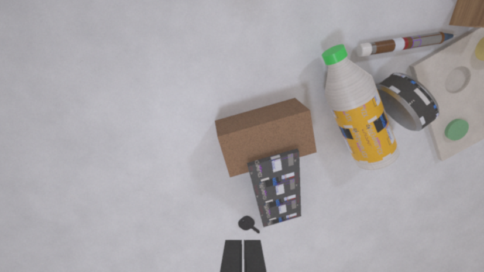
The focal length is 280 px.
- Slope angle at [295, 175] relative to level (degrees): 22
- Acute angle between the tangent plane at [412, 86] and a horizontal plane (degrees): 50
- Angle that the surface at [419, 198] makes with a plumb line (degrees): 90
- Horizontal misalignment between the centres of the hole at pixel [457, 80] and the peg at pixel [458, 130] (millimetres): 85
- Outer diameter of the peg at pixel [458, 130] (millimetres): 37
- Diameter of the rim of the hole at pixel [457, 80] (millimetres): 43
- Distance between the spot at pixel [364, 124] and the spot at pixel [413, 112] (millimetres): 60
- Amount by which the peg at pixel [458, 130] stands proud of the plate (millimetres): 6
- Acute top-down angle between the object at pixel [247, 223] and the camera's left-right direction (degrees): 46
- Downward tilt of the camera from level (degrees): 66
